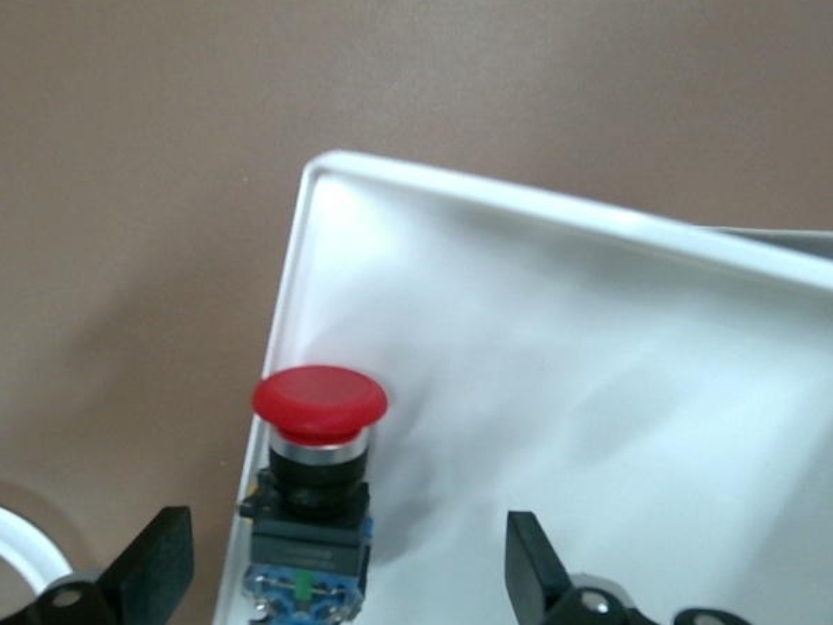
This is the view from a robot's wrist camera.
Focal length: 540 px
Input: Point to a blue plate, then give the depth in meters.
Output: no blue plate in view
Input: Point to the red button, then give the depth in meters.
Output: column 310, row 511, 0.179 metres
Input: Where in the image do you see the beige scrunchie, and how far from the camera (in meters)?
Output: beige scrunchie not found
